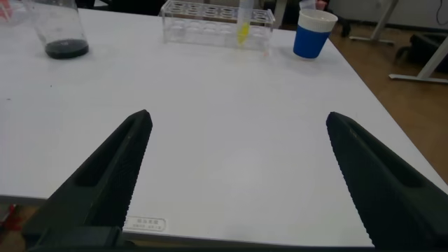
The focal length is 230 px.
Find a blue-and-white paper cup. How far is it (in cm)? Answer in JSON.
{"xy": [318, 20], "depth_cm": 44.2}
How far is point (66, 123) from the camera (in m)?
0.306
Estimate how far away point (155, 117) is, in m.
0.331
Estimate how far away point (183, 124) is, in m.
0.325
